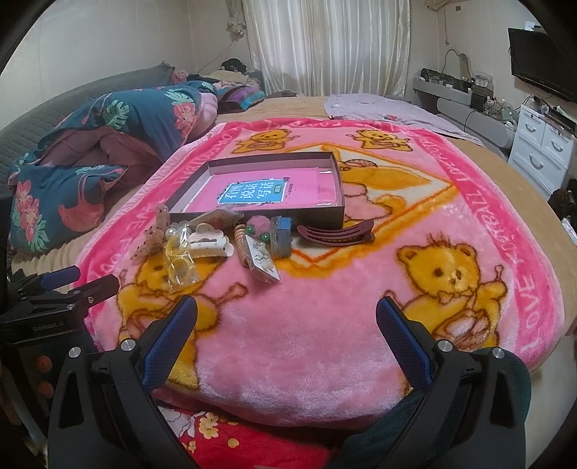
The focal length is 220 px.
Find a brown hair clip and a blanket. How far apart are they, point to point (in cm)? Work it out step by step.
Brown hair clip: at (335, 233), depth ~ 30.2 cm
Blanket: at (325, 325), depth ~ 21.0 cm
Offset across the image ~ 9.9 cm
Depth offset = 30.2 - 21.0 = 9.2 cm
Distance = sqrt(offset across the image**2 + depth offset**2) = sqrt(9.9**2 + 9.2**2) = 13.5 cm
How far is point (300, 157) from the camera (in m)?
0.47
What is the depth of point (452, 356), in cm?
5.5
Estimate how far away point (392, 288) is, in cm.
23.1
